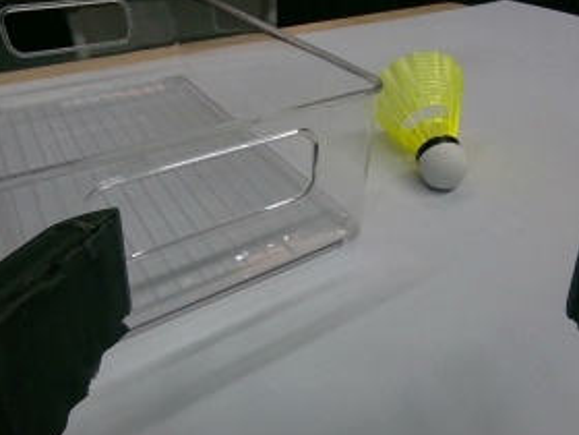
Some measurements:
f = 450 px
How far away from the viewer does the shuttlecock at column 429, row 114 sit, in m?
Roughly 0.262m
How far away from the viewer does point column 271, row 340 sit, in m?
Roughly 0.176m
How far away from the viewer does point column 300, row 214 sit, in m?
Roughly 0.200m
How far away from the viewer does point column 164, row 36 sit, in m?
Roughly 0.370m
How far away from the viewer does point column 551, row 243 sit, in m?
Roughly 0.222m
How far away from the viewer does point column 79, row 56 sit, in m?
Roughly 0.356m
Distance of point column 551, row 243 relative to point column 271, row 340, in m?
Roughly 0.151m
